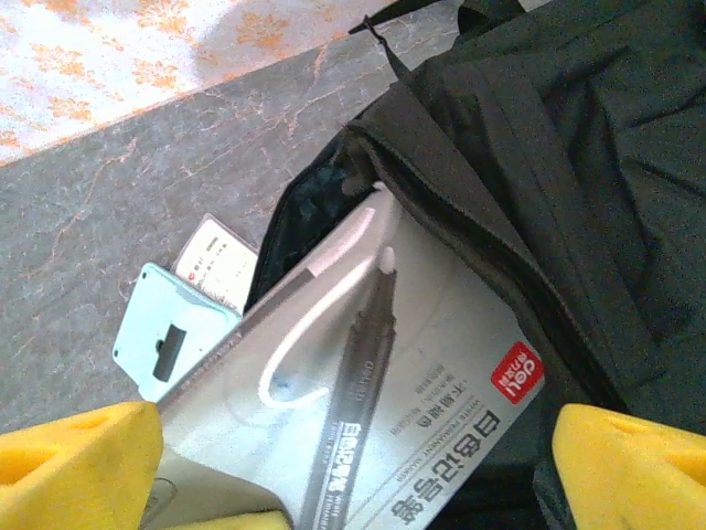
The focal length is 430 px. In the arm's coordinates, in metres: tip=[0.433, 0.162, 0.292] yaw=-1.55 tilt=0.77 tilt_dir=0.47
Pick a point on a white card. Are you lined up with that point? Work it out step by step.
White card: pixel (217, 265)
Where the gripper would land if lowered straight down: (410, 405)
Error right in the picture ~ -0.265 m
Error up in the picture ~ 0.108 m
Picture right, in the arm's axes = (cos(yaw), sin(yaw)) = (cos(-1.55), sin(-1.55)) = (0.021, -1.000)
Picture up, in the arm's axes = (-sin(yaw), cos(yaw)) = (1.000, 0.021)
Move = error right * picture right + error up * picture up = -0.265 * (0.021, -1.000) + 0.108 * (1.000, 0.021) = (0.102, 0.267) m
Goal = tip + move = (0.433, 0.162) + (0.102, 0.267) = (0.535, 0.429) m
Distance to move = sqrt(0.102**2 + 0.267**2) = 0.286 m
Lined up (within 0.02 m)? 0.286 >= 0.02, so no
